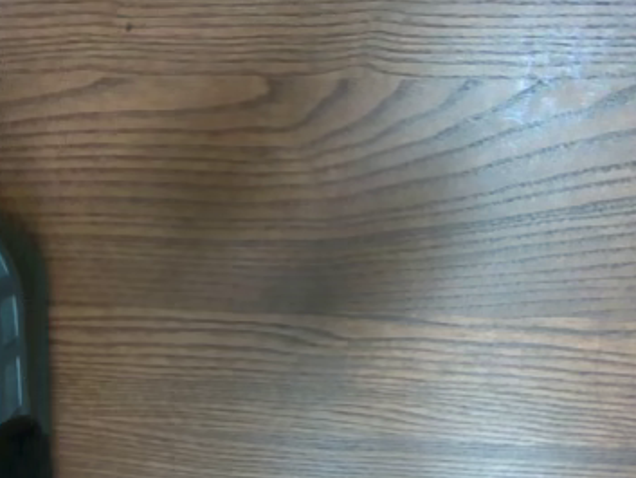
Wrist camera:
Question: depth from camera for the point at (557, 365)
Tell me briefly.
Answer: Relative to the camera, the point at (557, 365) sits at a depth of 301 millimetres.

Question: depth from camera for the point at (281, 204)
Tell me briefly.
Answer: Relative to the camera, the point at (281, 204) sits at a depth of 304 millimetres.

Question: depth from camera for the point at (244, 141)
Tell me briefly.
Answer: Relative to the camera, the point at (244, 141) sits at a depth of 300 millimetres.

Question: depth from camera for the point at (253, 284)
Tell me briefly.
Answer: Relative to the camera, the point at (253, 284) sits at a depth of 314 millimetres.

